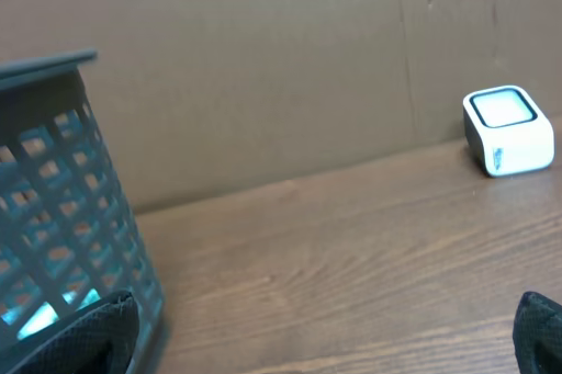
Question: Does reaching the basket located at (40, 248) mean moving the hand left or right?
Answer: left

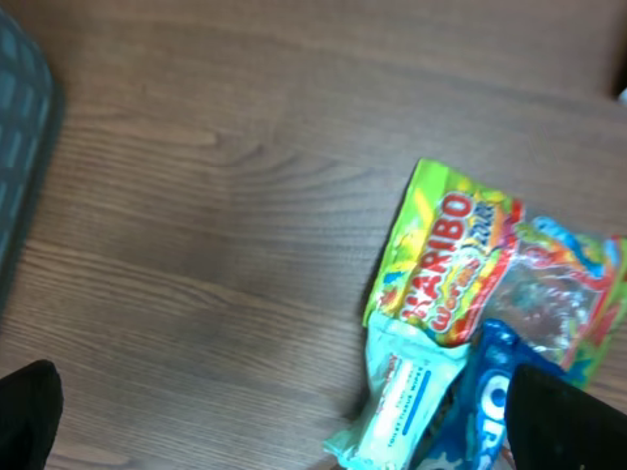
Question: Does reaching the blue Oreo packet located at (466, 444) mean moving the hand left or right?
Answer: right

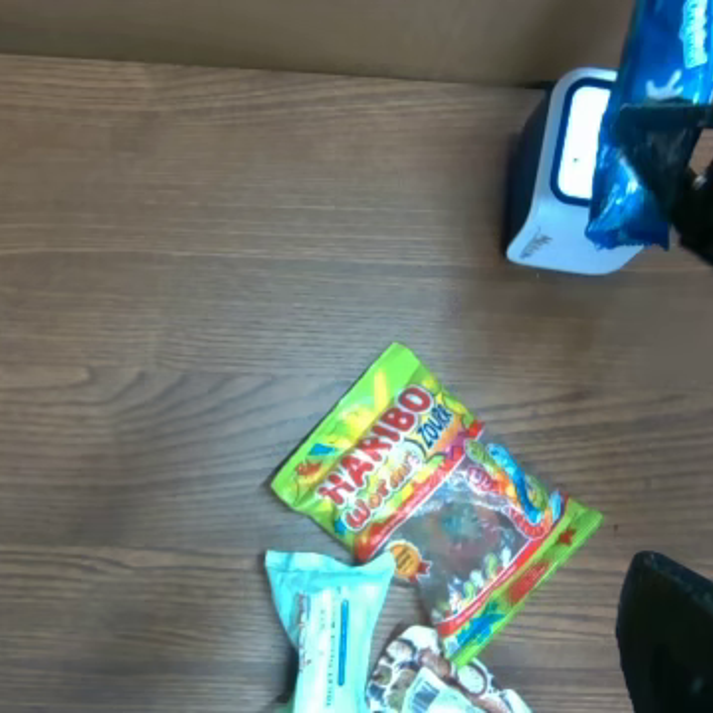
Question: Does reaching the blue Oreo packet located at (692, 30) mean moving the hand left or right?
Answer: right

